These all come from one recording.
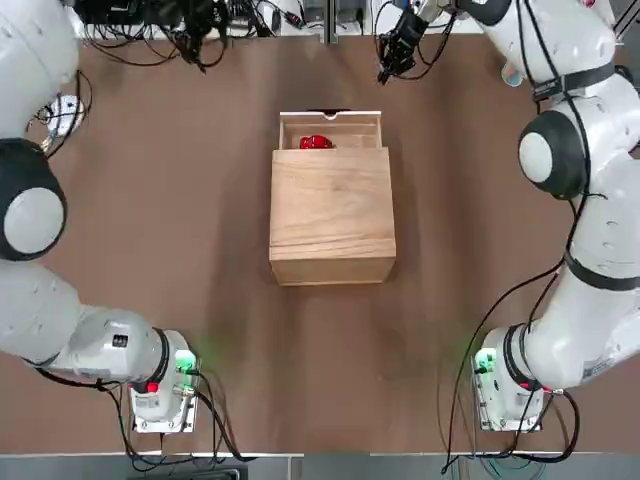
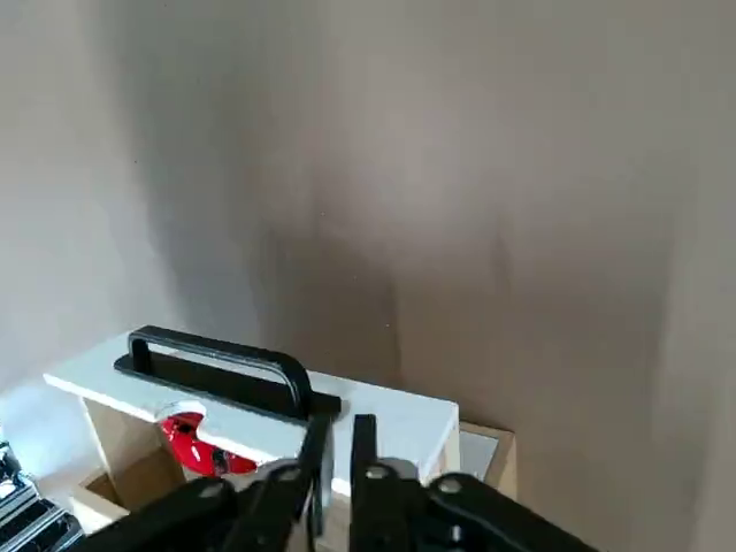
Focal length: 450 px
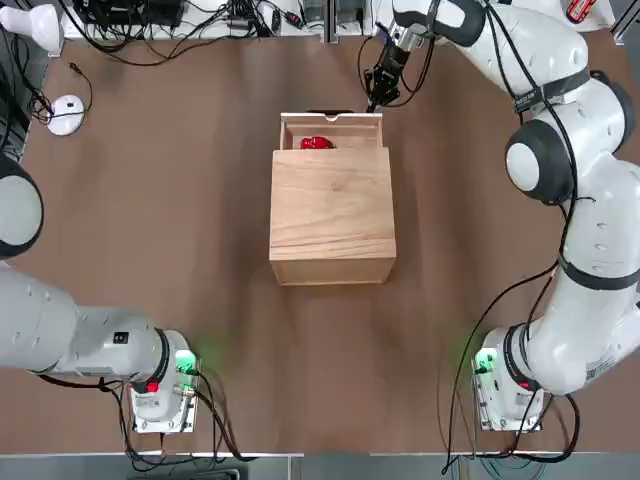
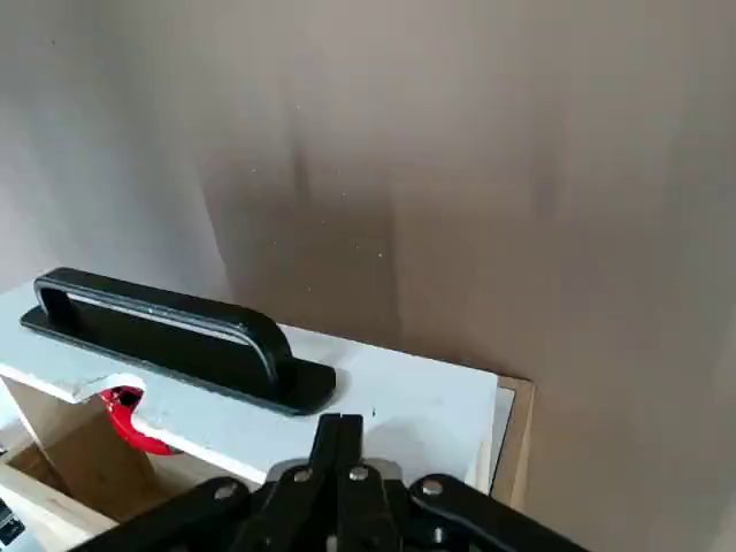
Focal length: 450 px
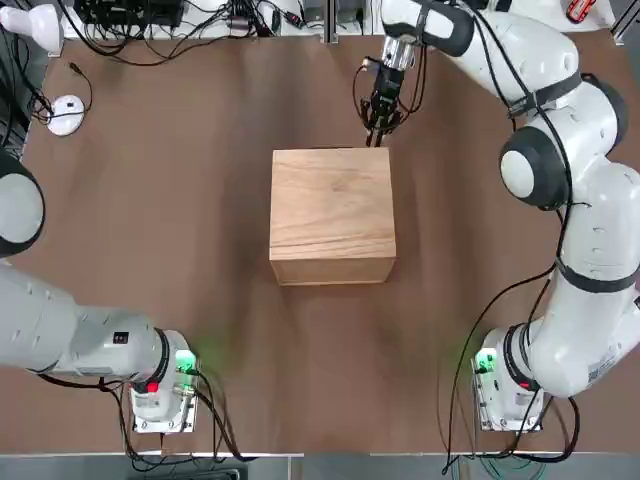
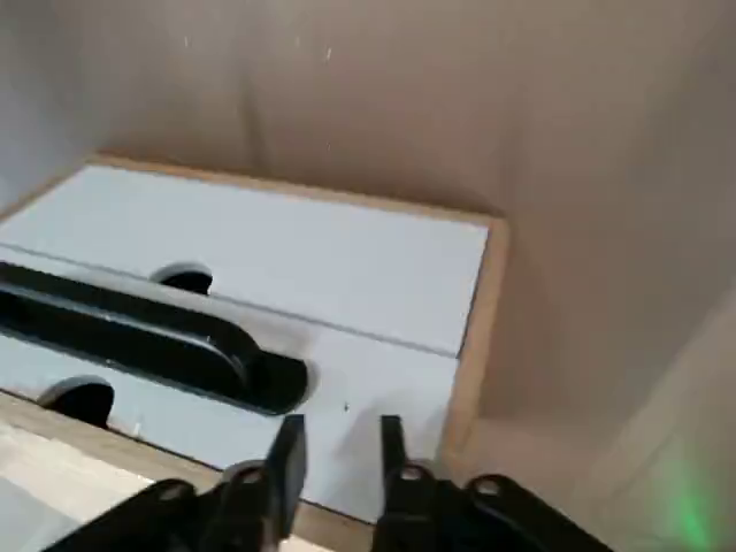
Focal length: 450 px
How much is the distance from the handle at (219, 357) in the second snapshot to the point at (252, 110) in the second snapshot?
Around 225 millimeters, point to point.
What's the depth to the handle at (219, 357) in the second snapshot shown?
About 296 millimeters from the camera.
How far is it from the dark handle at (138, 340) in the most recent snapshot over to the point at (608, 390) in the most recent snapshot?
It comes to 348 millimeters.
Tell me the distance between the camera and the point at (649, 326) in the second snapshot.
Close to 304 millimeters.
